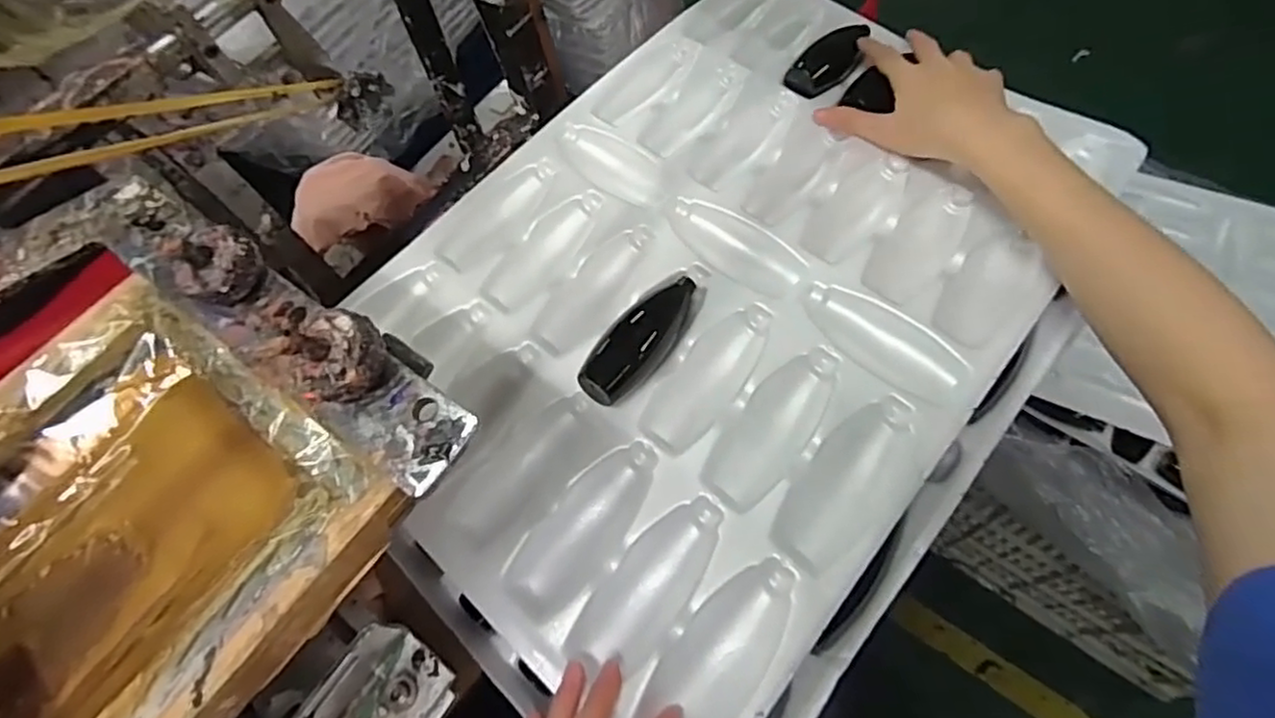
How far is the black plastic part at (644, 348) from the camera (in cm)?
42.6
